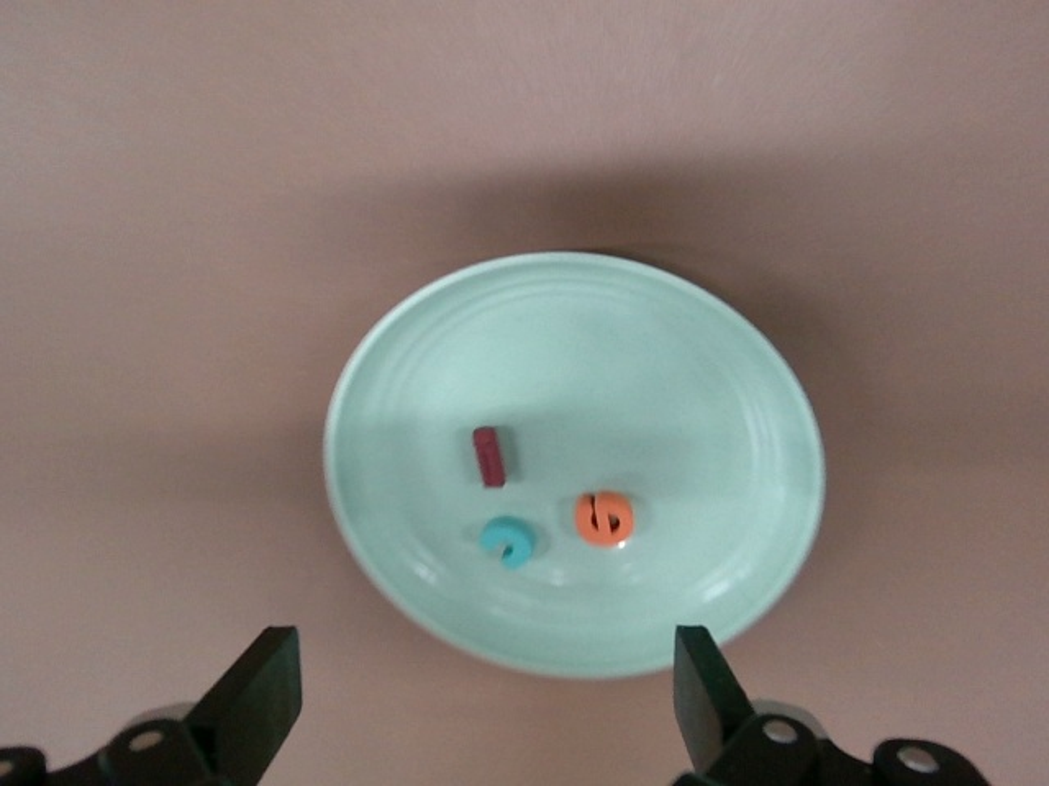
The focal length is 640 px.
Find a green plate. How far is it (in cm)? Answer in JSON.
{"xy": [617, 377], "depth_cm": 25.1}
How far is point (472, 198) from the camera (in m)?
0.235
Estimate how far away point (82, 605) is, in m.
0.355
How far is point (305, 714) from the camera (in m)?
0.370
